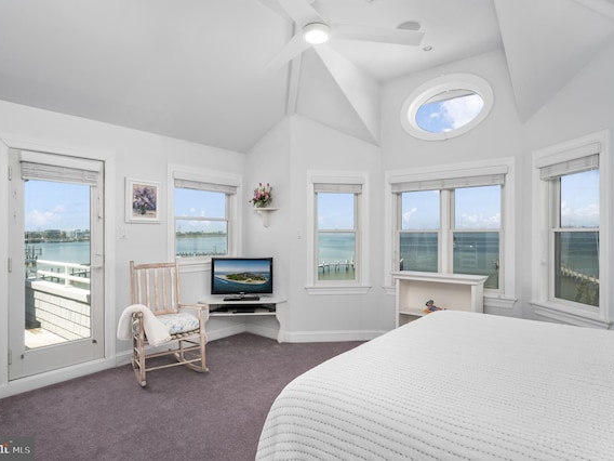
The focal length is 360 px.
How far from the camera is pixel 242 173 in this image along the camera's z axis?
4.73 m

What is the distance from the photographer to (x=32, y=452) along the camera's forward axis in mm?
2050

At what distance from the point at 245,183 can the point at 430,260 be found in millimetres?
2526

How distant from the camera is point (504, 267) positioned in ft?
11.7

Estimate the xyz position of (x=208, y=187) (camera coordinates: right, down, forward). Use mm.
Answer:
(-1212, -523, 4348)

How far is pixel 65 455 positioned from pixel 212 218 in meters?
2.87

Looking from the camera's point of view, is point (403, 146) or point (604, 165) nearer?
point (604, 165)

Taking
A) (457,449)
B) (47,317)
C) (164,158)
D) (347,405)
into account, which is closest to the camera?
(457,449)

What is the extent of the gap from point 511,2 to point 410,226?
91.4 inches

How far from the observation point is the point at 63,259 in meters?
3.20

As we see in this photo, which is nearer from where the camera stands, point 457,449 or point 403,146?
point 457,449

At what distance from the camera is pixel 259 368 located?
3.37m

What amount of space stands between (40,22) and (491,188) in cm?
407

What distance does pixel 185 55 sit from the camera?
3.09 meters

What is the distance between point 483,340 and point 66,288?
3388 mm

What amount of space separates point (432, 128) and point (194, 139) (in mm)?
2727

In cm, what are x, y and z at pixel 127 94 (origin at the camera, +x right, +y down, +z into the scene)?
(-163, -123, 321)

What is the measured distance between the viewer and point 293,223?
425cm

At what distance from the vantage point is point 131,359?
3551mm

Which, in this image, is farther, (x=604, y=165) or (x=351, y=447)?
(x=604, y=165)

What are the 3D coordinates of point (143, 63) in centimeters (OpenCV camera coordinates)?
(-138, -141, 300)

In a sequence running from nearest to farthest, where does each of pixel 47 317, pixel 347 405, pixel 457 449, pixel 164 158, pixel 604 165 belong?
pixel 457 449, pixel 347 405, pixel 604 165, pixel 47 317, pixel 164 158

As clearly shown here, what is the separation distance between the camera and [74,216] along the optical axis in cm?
328
